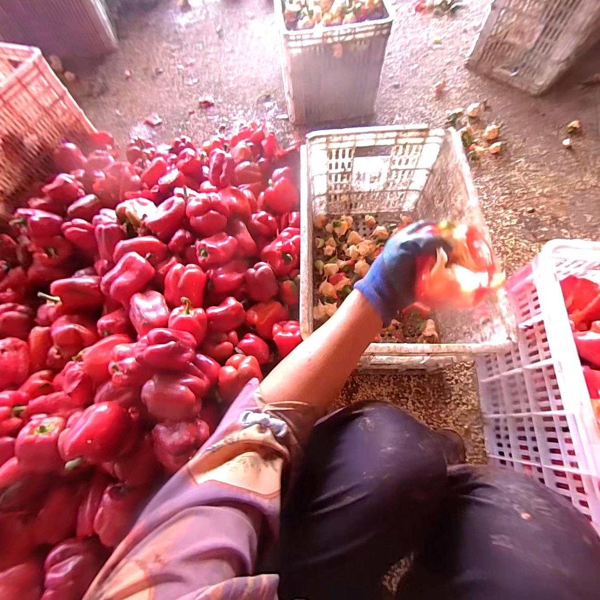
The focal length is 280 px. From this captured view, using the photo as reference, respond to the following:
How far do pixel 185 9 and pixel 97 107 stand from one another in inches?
31.94

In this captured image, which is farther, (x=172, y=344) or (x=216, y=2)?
(x=216, y=2)

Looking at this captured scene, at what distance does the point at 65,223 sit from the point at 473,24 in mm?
1774

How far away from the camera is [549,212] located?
873mm

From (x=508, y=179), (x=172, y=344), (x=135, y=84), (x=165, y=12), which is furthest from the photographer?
(x=165, y=12)

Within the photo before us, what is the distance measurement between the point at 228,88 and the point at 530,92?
118.6 centimetres

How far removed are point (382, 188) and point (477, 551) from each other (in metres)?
0.778

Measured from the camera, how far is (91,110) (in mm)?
1152

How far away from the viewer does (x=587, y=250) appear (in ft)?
1.662

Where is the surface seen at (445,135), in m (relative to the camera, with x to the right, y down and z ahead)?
(0.333, -0.376, 0.638)

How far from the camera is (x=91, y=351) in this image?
581 millimetres

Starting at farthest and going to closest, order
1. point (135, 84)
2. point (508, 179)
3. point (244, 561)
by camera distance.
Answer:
point (135, 84) > point (508, 179) > point (244, 561)

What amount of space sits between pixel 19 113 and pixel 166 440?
1.068 meters

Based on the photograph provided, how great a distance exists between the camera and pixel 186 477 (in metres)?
0.237

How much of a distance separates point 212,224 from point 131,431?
0.489 m

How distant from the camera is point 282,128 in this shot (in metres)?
1.082

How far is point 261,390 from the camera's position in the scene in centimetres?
29.5

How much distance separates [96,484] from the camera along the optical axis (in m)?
0.575

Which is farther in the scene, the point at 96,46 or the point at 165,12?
the point at 165,12

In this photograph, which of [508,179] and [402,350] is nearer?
[402,350]

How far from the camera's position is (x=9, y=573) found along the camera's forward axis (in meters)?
0.533

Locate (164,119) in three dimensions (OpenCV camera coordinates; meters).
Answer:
(-0.546, -0.729, 1.124)

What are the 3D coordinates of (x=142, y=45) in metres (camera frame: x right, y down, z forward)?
(-0.752, -1.212, 1.327)
